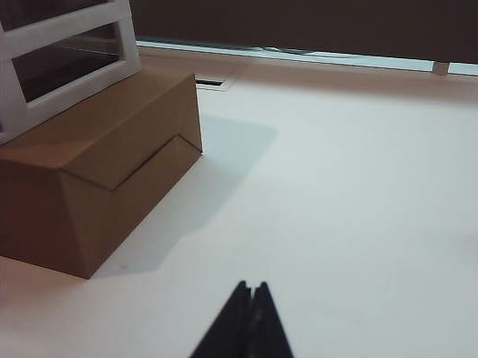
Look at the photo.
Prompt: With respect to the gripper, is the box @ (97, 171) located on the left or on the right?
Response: left

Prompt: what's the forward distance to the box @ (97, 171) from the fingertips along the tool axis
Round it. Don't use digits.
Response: sixteen centimetres

